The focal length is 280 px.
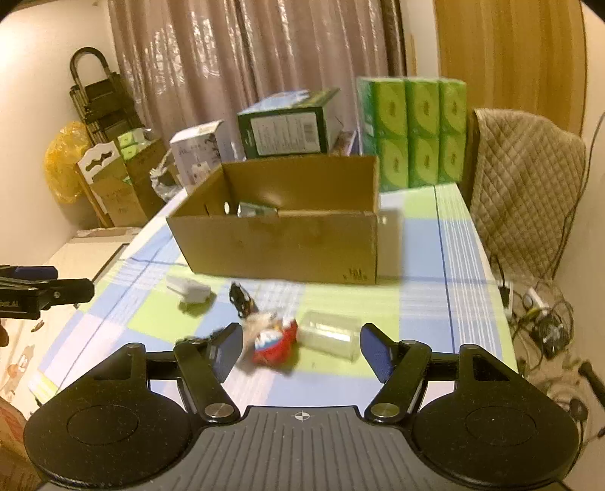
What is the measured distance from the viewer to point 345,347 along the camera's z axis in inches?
13.05

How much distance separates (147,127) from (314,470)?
7.489 ft

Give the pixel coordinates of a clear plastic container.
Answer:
[331,334]

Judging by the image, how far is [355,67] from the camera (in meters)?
1.208

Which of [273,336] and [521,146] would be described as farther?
[521,146]

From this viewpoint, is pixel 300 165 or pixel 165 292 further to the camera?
pixel 300 165

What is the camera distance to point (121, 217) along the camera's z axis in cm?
126.8

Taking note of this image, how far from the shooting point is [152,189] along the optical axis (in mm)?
1293

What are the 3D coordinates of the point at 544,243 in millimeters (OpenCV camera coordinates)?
(767, -59, 650)

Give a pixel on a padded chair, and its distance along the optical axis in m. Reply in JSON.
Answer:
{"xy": [525, 188], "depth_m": 0.594}

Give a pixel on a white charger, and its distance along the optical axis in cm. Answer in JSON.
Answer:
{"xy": [188, 289], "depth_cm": 40.1}

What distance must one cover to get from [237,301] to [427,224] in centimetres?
38.0

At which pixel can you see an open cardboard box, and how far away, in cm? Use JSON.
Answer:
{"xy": [280, 249], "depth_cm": 41.0}

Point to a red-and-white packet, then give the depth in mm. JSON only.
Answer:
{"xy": [273, 342], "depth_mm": 322}

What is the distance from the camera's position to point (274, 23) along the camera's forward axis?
3.693 feet

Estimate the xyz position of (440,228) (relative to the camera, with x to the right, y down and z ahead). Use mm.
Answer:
(270, -65, 502)

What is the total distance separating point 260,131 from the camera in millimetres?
589

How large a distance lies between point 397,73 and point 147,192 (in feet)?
4.660

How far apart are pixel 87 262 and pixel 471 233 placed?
5.010ft

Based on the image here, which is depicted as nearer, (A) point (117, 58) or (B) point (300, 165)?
(B) point (300, 165)

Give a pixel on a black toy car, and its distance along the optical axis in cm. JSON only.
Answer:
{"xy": [239, 297], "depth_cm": 41.7}

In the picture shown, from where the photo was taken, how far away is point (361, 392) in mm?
297

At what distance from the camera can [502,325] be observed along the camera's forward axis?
1.048ft
